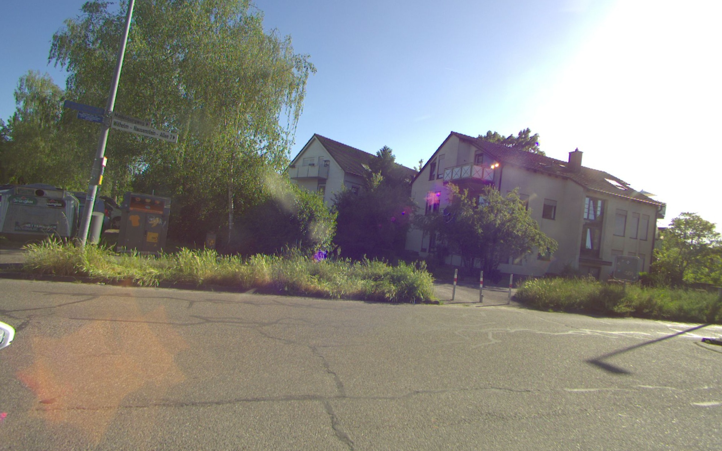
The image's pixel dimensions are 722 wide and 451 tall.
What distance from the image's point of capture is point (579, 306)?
12835 millimetres

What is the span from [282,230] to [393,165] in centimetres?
2162

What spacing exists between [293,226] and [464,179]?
1687cm

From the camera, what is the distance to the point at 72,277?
7.33 metres

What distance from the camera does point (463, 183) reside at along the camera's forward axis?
24.1 meters

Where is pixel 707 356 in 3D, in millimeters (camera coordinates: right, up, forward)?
(6999, -2368, 7533)

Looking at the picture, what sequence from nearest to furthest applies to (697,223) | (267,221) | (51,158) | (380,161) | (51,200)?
(51,200)
(267,221)
(697,223)
(380,161)
(51,158)

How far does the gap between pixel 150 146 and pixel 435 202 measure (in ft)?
64.8

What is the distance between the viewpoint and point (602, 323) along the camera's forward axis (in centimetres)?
1089

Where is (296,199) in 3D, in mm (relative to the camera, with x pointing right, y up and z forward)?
(-2475, 1286, 13876)

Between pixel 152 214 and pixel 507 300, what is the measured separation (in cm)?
1185

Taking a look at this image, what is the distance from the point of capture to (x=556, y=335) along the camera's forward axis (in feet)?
25.9

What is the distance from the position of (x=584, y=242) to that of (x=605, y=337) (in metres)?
21.6

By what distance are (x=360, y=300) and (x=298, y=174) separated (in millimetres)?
29846

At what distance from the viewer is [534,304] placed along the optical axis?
1257 cm

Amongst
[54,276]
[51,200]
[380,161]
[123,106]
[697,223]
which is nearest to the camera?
[54,276]

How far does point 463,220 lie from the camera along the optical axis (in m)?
22.4

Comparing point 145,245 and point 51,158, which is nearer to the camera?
point 145,245

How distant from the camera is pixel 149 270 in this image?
28.1 ft

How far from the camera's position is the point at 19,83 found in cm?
4058

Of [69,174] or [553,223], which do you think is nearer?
[553,223]

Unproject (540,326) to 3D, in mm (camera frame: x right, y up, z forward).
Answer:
(4258, -2097, 8875)

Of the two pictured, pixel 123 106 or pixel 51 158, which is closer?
pixel 123 106
